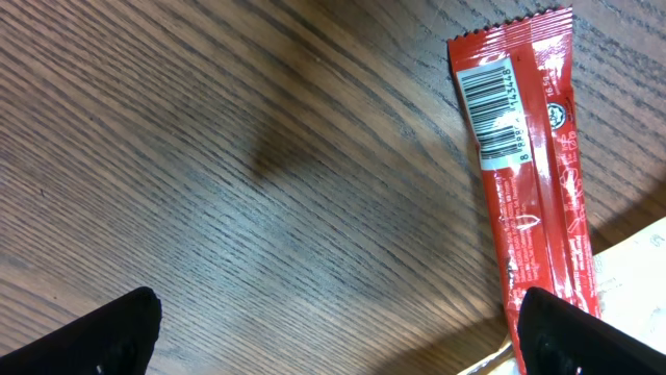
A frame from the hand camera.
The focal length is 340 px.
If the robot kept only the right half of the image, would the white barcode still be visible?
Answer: Yes.
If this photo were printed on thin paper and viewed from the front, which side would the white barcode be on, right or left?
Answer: Right.
